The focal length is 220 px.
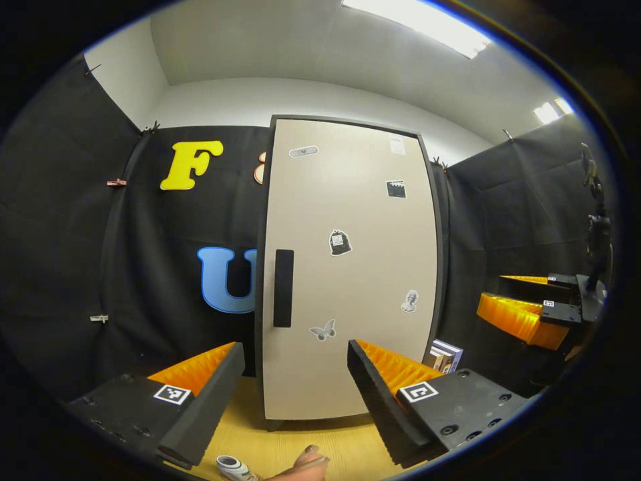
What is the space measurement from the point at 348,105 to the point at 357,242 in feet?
4.185

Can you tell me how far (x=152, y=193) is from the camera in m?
0.757

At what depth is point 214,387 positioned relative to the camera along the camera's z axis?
0.076 metres

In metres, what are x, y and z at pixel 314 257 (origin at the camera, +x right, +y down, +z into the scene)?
(-0.010, 0.037, 0.402)

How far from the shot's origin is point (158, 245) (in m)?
0.731

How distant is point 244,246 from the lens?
82.8 cm

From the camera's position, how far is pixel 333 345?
38.2cm

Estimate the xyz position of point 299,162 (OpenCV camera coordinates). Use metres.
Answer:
(-0.041, -0.191, 0.429)

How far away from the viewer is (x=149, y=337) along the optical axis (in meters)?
0.653

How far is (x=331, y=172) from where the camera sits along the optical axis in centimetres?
43.1

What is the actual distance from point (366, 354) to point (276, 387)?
379mm

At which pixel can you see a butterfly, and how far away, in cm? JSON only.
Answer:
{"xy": [323, 332], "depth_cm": 38.5}

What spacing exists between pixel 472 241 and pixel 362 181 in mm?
1041

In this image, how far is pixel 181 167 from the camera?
811 mm

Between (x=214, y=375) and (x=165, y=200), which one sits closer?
(x=214, y=375)

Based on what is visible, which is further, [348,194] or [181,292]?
[181,292]

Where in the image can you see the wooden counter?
(294,444)

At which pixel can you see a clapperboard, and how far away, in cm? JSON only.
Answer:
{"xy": [396, 189], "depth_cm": 43.5}

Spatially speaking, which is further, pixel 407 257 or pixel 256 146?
pixel 256 146
